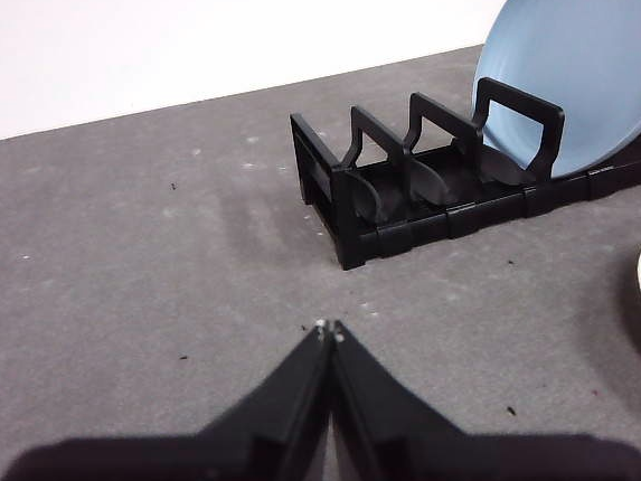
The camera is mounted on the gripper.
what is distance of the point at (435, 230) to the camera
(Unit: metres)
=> about 0.373 m
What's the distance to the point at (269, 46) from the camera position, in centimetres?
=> about 75.6 cm
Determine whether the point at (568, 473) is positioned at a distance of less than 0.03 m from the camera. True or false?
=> false
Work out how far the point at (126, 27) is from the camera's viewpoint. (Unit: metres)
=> about 0.692 m
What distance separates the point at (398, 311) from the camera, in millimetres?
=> about 317 mm
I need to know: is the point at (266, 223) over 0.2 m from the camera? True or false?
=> true
